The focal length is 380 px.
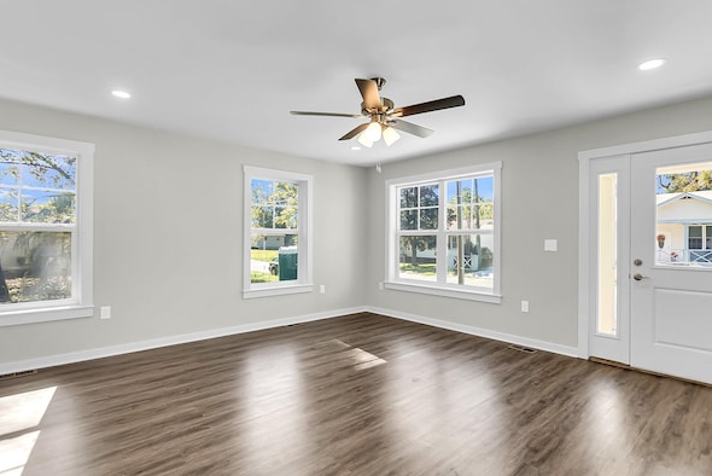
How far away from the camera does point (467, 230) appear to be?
5209 mm

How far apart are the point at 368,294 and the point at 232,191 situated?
2.88 m

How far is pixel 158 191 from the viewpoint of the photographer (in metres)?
4.38

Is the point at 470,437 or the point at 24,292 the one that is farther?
the point at 24,292

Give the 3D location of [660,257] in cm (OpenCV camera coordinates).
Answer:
(284, 18, 344)

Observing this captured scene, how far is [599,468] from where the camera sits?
6.79 feet

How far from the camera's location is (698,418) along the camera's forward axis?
2600mm

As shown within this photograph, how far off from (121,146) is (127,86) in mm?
1239

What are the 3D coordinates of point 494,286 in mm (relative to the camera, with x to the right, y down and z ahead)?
(1755, 617, 4747)

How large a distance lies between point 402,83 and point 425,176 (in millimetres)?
2685

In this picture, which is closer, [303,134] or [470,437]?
[470,437]

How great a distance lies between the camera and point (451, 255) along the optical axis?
5.42 metres

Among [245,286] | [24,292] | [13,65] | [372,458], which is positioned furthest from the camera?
[245,286]

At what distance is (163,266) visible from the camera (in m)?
4.43

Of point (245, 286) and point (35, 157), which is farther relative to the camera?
point (245, 286)

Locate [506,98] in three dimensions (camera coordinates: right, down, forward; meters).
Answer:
(1.32, -1.22, 3.26)

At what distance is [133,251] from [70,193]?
0.82 m

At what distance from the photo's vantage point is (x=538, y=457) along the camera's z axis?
2175 millimetres

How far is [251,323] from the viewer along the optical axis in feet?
17.0

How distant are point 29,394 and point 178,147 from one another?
2.76 metres

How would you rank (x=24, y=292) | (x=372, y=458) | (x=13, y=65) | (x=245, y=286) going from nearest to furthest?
(x=372, y=458), (x=13, y=65), (x=24, y=292), (x=245, y=286)

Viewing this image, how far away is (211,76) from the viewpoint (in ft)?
9.52

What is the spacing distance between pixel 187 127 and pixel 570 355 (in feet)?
15.9
